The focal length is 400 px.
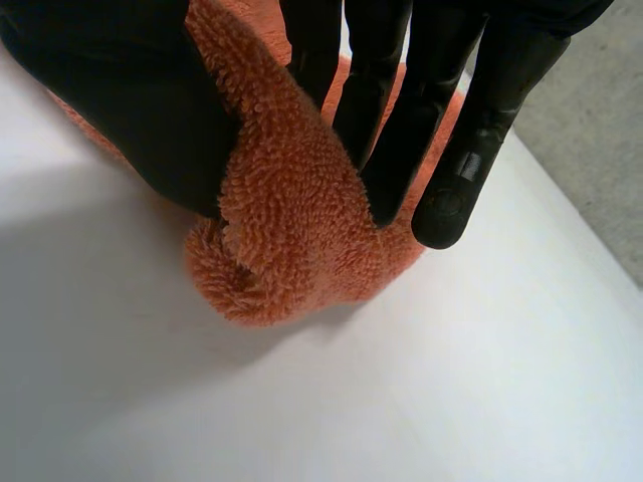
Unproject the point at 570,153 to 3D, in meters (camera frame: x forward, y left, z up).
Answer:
(0.554, -0.356, 0.120)

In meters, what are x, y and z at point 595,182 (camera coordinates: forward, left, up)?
(0.546, -0.386, 0.077)

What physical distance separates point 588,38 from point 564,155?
0.491 feet

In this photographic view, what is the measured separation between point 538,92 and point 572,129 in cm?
6.9

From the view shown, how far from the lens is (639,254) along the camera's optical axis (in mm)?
539

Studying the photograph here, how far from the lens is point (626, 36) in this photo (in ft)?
1.598

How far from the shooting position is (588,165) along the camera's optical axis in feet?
1.789

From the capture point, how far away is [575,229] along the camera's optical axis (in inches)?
19.60

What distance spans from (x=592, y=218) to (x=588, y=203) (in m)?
0.023

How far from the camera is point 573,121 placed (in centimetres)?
54.2

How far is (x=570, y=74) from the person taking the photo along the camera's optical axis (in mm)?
530

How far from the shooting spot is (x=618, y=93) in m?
0.506

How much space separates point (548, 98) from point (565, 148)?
7.3 centimetres

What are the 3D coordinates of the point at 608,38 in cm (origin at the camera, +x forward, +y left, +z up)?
(49.7, -36.8, 25.3)

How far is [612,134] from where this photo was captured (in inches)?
20.49

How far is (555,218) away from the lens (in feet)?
1.518
